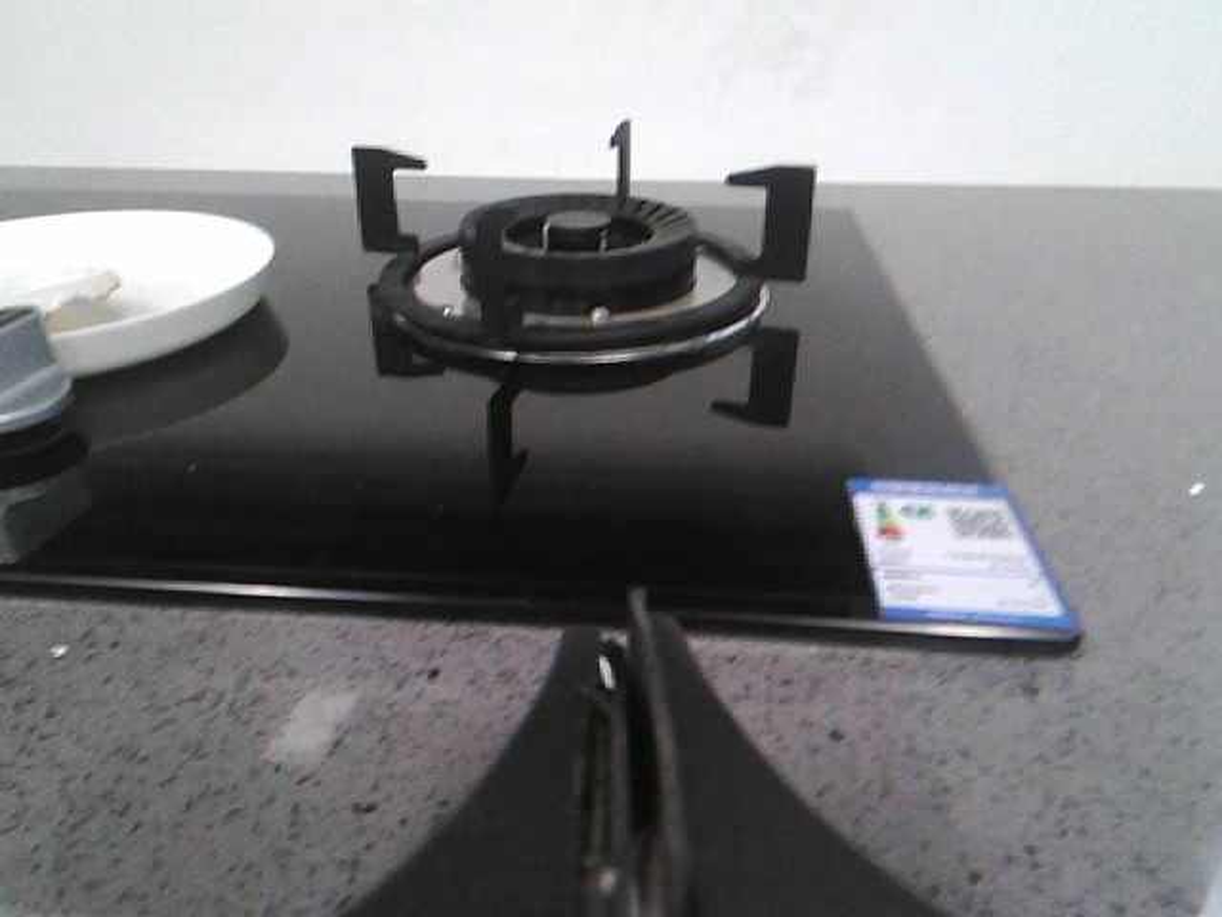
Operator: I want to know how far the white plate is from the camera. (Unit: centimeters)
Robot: 45.2
